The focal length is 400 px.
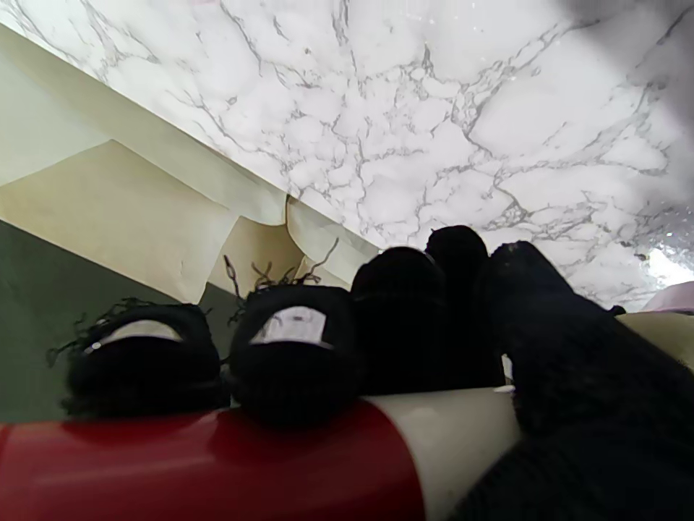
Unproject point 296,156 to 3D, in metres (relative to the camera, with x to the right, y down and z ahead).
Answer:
(-0.051, -0.106, 0.409)

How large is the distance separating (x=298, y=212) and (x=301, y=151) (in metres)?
0.24

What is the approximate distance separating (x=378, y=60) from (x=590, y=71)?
0.408 feet

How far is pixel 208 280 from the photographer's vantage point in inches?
22.34

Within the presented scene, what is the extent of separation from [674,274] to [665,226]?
0.09 m

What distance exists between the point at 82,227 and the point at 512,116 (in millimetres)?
483

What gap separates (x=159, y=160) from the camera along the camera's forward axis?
52.9 cm

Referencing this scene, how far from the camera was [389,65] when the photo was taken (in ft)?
0.84

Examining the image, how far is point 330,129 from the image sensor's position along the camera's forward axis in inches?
13.58

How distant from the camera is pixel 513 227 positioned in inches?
14.86

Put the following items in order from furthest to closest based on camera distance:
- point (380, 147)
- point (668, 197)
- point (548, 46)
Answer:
point (380, 147)
point (668, 197)
point (548, 46)

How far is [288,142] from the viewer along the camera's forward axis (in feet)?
1.28

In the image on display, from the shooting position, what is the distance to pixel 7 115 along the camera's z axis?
0.44 metres

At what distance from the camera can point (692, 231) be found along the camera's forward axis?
288 mm

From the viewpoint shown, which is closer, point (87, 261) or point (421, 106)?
point (421, 106)

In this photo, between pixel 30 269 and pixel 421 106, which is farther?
pixel 30 269

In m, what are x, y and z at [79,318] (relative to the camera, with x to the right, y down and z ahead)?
(-0.312, 0.067, 0.476)

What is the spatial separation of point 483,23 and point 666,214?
0.20 m

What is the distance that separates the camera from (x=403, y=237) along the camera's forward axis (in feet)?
1.62

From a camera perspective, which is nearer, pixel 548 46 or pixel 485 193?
pixel 548 46

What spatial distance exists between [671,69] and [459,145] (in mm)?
135

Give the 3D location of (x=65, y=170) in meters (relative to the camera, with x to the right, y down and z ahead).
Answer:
(-0.328, -0.105, 0.478)

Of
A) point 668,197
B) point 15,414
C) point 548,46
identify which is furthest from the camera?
point 15,414
